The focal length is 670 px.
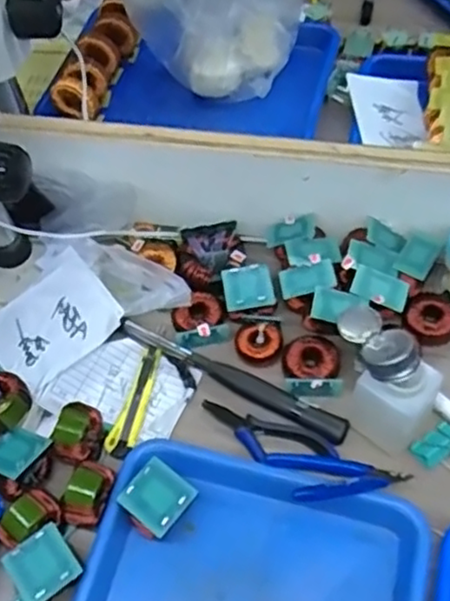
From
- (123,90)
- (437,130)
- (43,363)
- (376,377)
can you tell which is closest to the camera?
(376,377)

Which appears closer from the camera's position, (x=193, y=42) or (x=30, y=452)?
(x=30, y=452)

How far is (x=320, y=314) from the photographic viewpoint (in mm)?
603

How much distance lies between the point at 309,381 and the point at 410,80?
0.46 meters

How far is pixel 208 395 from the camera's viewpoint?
620mm

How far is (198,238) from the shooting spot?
0.68 m

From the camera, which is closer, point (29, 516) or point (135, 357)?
point (29, 516)

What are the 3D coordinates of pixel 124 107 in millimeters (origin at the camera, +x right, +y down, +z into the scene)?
(-123, -236, 804)

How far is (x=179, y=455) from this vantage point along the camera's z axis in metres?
0.57

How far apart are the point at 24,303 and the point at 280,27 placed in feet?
1.48

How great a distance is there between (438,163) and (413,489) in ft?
0.93

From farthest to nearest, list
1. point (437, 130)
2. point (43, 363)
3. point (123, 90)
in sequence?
point (123, 90) > point (437, 130) > point (43, 363)

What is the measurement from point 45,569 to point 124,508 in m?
0.07

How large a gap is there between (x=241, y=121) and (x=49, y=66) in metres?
0.27

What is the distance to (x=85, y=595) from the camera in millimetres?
506

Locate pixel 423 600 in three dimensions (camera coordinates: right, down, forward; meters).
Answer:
(0.142, 0.215, 0.491)

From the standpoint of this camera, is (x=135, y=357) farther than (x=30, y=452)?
Yes

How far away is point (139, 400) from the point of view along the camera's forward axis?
613 millimetres

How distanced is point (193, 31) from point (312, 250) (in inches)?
11.65

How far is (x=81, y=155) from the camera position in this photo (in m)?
0.67

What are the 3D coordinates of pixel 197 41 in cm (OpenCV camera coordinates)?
(-3.1, -29.4, 74.4)

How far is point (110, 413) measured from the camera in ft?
2.02

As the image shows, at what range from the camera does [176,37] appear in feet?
2.54
